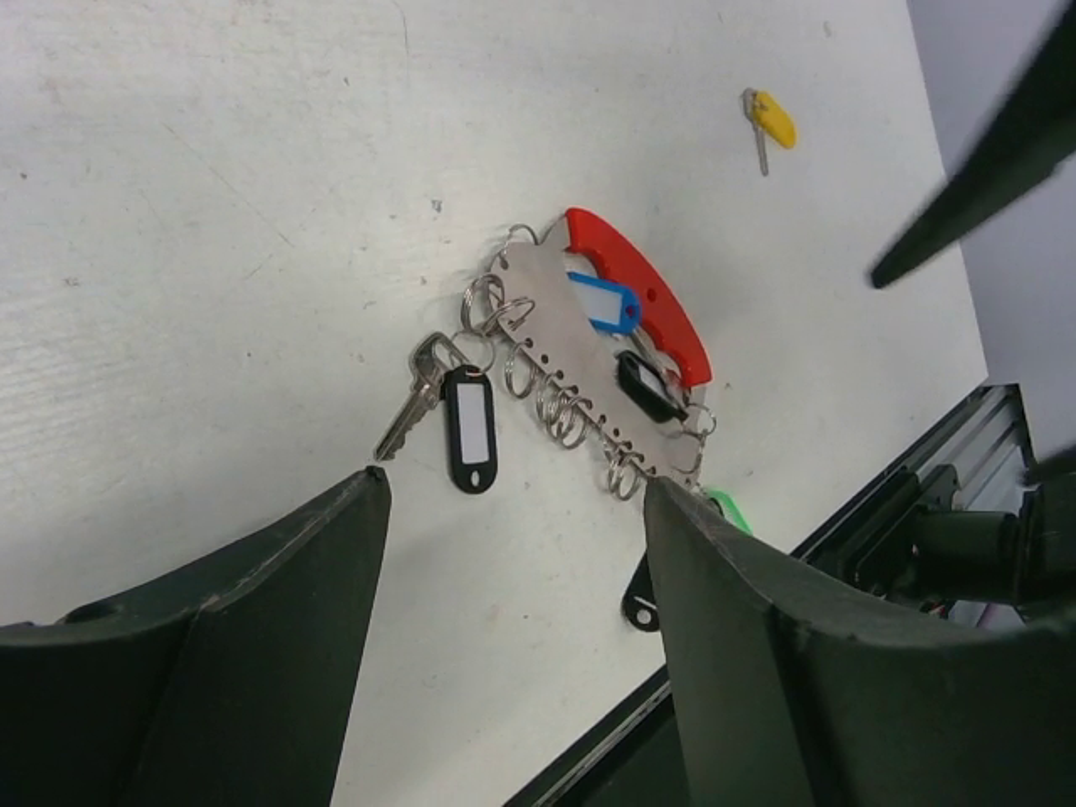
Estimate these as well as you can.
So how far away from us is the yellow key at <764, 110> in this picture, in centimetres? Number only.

40.0

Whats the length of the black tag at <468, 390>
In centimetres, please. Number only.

4.8

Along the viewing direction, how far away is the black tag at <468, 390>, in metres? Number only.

0.249

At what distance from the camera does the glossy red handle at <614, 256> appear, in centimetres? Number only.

30.1

